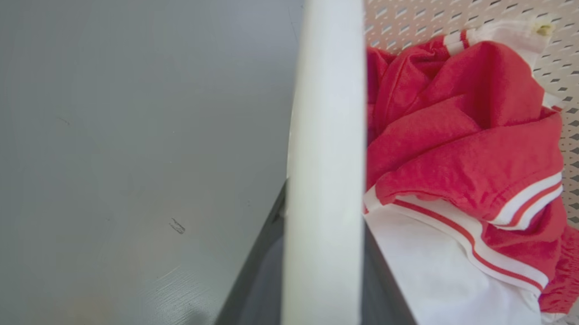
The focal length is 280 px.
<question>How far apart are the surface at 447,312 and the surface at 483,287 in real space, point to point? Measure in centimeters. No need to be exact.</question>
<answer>about 3 centimeters</answer>
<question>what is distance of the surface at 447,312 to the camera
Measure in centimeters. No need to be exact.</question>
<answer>about 15 centimeters</answer>
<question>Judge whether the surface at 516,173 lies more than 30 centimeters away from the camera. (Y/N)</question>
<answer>N</answer>
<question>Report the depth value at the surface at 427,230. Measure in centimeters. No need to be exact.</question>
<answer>about 16 centimeters</answer>
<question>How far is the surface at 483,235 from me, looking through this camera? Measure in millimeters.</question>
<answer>about 155 millimeters</answer>
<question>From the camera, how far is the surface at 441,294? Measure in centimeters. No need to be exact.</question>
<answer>about 15 centimeters</answer>
